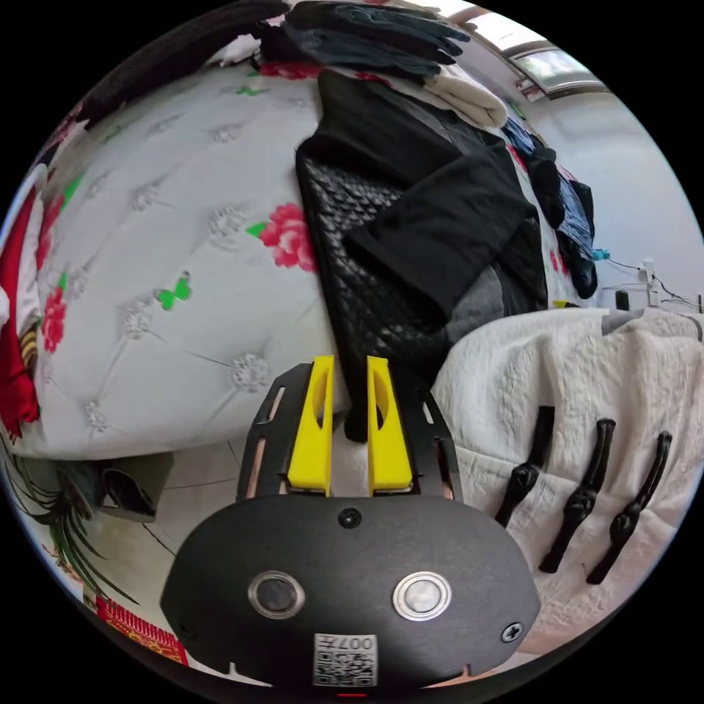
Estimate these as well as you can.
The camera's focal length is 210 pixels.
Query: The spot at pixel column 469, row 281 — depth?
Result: 222 mm
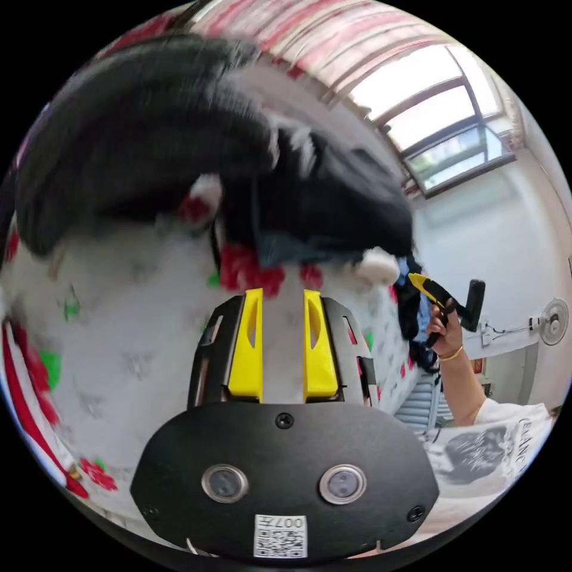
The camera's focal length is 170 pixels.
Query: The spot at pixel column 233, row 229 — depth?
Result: 298 mm
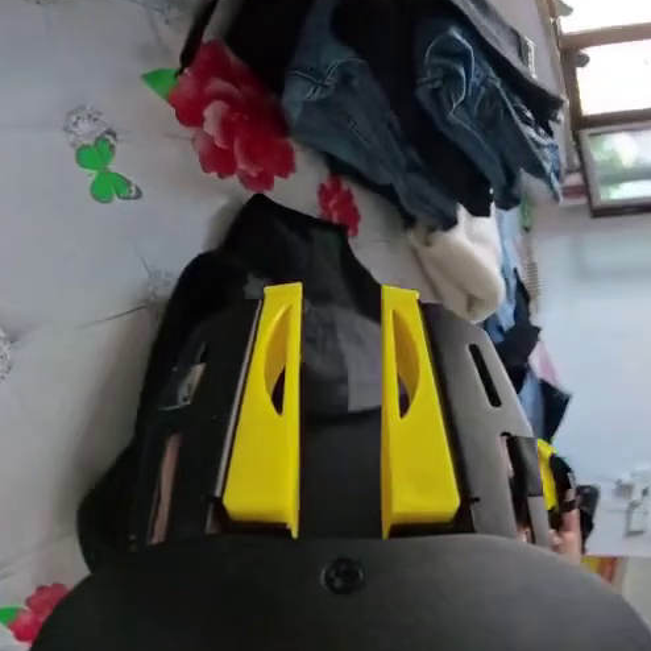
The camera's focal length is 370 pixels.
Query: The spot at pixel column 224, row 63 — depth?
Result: 274 mm
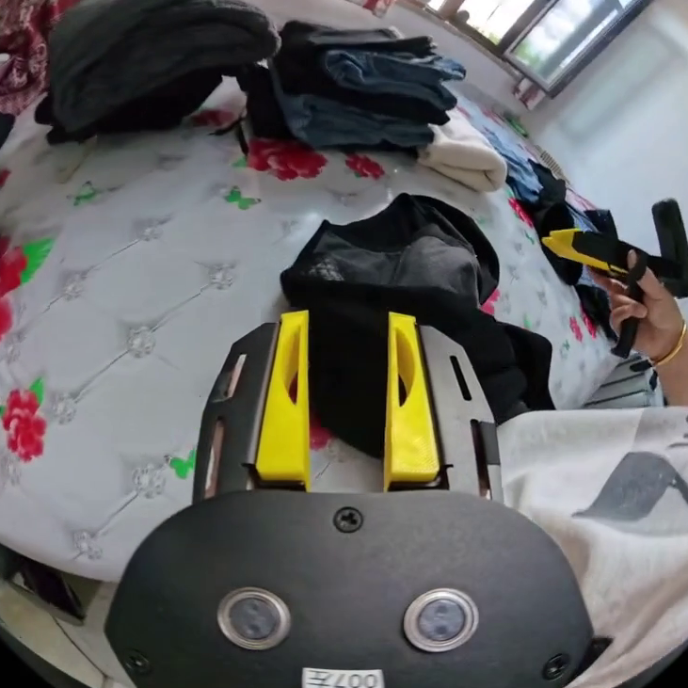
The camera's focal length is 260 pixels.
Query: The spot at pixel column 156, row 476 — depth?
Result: 202 mm
